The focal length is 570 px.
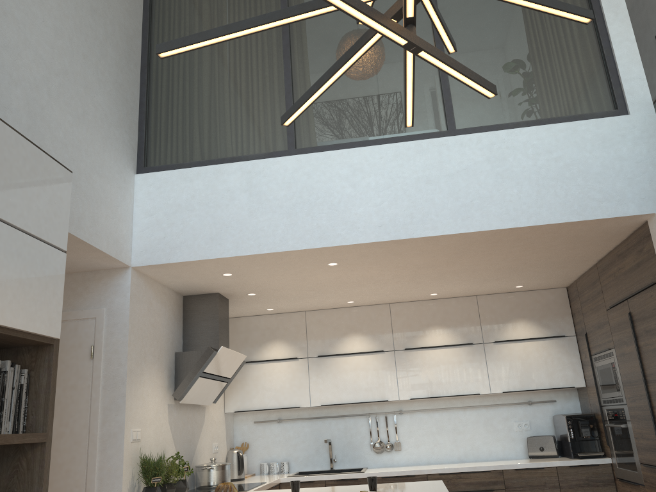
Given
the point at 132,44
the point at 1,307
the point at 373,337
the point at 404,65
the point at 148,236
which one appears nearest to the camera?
the point at 404,65

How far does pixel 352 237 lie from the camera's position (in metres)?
3.78

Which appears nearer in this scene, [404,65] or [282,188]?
[404,65]

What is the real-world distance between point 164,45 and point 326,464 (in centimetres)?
506

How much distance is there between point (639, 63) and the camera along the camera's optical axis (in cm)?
387

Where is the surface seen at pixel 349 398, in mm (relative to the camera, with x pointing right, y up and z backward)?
(208, -1472, -5497)

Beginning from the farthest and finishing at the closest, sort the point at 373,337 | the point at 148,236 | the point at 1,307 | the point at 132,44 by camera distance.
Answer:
the point at 373,337 → the point at 132,44 → the point at 148,236 → the point at 1,307

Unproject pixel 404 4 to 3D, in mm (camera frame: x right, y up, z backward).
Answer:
(149, 470, -1108)

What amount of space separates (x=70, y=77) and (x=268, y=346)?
3.25 metres

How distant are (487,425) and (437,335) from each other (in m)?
1.01

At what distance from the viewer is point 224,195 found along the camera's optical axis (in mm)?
3989

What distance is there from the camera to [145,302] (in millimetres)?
4095

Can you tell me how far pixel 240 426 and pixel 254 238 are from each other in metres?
2.80

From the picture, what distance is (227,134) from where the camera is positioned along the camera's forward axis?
13.7 feet

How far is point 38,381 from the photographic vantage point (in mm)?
2378

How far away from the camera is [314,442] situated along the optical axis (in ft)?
18.8

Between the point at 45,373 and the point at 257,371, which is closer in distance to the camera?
the point at 45,373

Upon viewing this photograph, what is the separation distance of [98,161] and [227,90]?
1165 mm

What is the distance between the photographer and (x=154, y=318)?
422 centimetres

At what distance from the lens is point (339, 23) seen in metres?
4.34

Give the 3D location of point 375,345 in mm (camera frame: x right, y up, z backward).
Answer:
(471, -984, -5610)

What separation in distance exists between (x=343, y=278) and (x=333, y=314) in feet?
4.00
